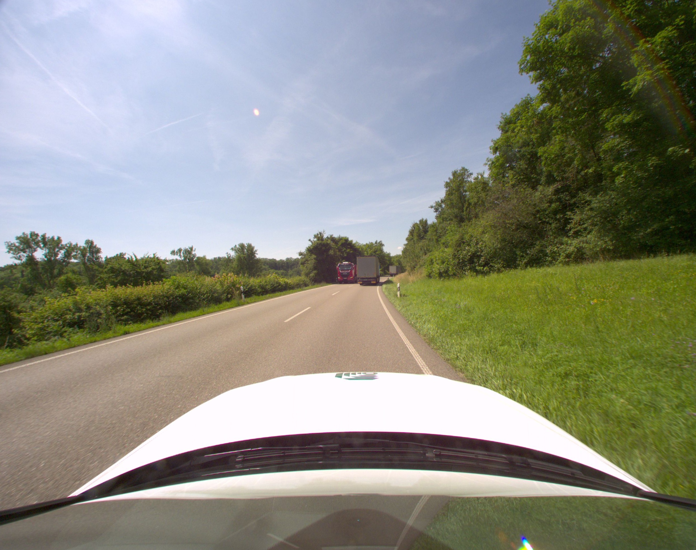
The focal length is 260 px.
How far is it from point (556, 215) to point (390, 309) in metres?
15.3

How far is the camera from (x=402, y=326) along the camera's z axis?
7.54 m

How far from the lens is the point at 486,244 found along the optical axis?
71.1ft

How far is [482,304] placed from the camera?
30.3 ft

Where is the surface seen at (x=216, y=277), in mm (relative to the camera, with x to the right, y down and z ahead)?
(-9510, 237, 18140)

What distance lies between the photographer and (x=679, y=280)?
7.30 m

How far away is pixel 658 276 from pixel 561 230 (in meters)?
11.8

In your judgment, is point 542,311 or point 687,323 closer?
point 687,323

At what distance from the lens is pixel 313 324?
8130 mm

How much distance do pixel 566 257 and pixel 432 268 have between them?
35.8ft

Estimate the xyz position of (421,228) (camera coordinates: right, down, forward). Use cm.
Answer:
(1695, -1088, 6385)

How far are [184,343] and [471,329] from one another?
21.8 feet

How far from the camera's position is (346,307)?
1246 cm

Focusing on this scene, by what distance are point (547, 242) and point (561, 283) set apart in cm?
822

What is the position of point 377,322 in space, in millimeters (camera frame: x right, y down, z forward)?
(774, 1552, 8280)

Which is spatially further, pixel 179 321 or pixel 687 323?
pixel 179 321

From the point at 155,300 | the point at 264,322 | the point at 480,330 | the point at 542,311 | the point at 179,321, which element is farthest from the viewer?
the point at 155,300

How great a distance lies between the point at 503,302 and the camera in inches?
338

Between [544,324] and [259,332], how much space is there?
6865 mm

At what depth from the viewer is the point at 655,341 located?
352cm

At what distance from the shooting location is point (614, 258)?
13.3 metres

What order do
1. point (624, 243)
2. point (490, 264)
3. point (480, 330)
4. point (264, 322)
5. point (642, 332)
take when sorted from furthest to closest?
1. point (490, 264)
2. point (624, 243)
3. point (264, 322)
4. point (480, 330)
5. point (642, 332)

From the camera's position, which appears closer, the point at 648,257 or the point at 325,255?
the point at 648,257
